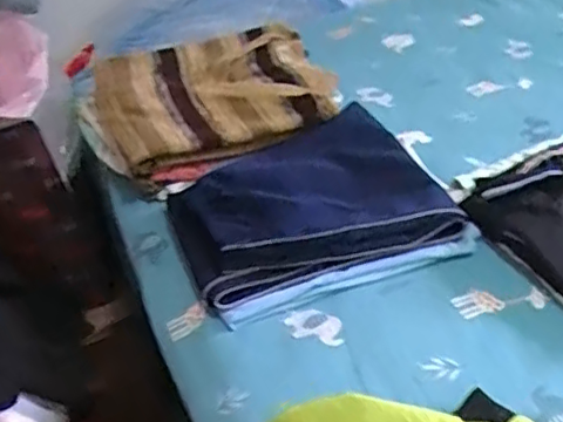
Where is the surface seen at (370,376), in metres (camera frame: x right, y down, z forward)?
(0.088, 0.164, 0.690)

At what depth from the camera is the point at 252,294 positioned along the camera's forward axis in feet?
2.43

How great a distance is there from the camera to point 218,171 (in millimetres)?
860

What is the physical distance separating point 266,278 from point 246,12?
1.925 ft

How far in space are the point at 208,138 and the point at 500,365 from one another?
17.26 inches

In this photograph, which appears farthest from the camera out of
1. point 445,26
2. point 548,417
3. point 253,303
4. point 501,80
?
point 445,26

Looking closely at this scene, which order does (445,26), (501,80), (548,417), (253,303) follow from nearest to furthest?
(548,417) < (253,303) < (501,80) < (445,26)

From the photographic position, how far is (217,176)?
85.2cm

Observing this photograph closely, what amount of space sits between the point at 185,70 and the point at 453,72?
16.02 inches

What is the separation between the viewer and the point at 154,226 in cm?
87.9

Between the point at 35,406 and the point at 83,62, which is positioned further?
the point at 83,62

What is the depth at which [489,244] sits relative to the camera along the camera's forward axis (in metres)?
0.76

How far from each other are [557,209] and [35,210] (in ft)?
2.14

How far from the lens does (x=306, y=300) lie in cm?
74.3

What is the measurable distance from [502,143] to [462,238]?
0.765ft

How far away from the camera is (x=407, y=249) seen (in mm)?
755

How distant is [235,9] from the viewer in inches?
45.08

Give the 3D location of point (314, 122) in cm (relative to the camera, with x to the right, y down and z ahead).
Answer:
(4.3, -11.2, 88.7)

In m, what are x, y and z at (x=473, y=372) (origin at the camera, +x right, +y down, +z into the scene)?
(0.178, 0.150, 0.643)

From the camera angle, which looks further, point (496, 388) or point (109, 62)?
point (109, 62)

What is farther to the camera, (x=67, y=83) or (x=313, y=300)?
(x=67, y=83)

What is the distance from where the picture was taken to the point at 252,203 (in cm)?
81.6

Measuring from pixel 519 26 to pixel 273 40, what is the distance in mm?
461
